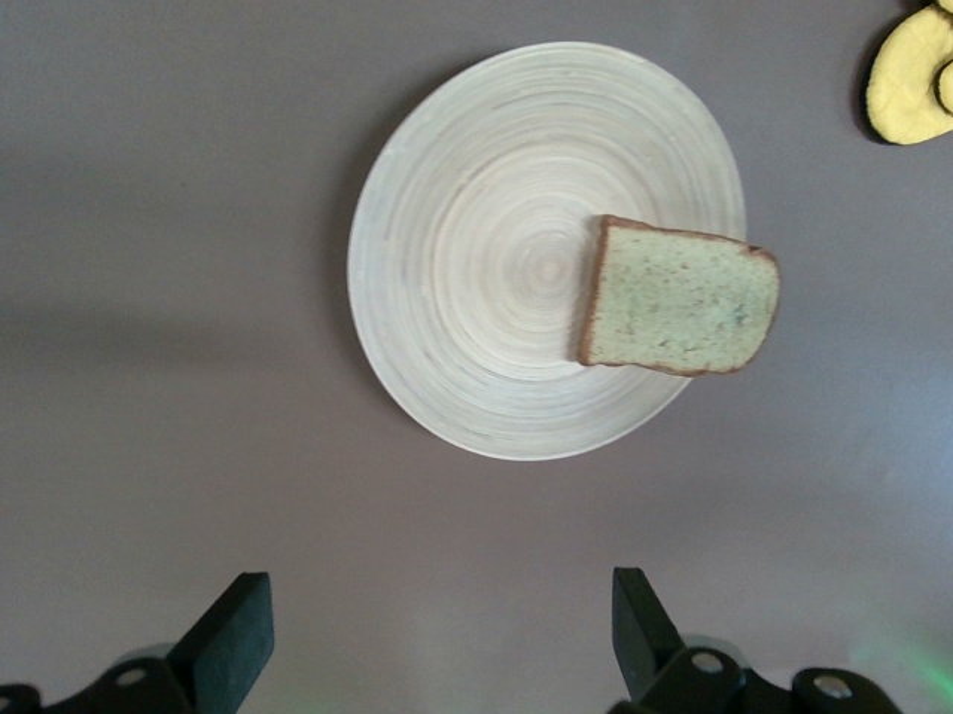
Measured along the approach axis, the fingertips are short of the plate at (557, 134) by 10in.
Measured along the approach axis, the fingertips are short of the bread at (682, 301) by 11in.
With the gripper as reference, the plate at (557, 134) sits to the right.
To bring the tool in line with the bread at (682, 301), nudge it right.
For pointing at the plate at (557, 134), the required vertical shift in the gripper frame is up.
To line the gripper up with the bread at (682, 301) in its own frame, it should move 6in right and 3in up.
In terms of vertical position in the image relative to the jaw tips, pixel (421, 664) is further down.
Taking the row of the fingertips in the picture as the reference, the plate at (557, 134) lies above it.
